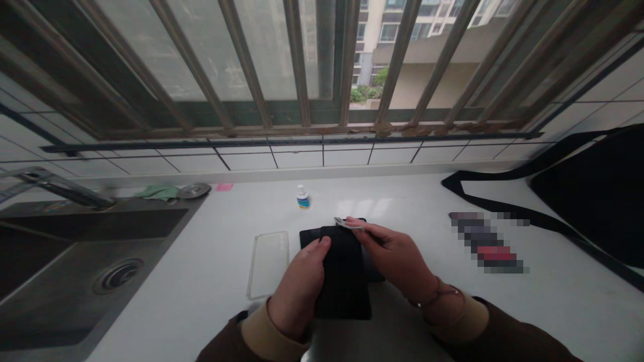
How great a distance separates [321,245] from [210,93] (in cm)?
47.6

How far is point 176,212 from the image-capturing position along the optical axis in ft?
1.42

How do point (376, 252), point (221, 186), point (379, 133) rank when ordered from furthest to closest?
point (221, 186) > point (379, 133) > point (376, 252)

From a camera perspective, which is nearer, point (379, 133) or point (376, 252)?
point (376, 252)

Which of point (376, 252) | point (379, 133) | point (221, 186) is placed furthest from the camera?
point (221, 186)

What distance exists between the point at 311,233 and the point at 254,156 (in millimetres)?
336

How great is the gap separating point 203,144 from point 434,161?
0.71 meters

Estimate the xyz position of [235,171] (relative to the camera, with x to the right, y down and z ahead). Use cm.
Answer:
(-28.8, -4.3, 51.1)

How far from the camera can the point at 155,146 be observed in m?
0.43

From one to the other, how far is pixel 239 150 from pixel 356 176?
14.49 inches

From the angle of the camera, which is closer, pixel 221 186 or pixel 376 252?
pixel 376 252

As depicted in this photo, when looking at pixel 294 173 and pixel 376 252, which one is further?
pixel 294 173

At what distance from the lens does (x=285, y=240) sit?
0.37 m

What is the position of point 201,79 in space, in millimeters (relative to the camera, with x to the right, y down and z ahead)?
(-259, -283, 333)

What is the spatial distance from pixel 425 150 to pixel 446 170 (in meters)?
0.13

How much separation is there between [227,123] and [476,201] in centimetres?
73.7

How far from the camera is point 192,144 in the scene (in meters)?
0.43

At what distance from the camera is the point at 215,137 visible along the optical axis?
1.384ft

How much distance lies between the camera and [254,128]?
0.42 m

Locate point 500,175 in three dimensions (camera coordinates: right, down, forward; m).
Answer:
(0.629, -0.031, 0.585)

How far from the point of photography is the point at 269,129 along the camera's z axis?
16.80 inches

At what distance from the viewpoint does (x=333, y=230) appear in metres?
0.32

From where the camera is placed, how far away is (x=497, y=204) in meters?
0.44
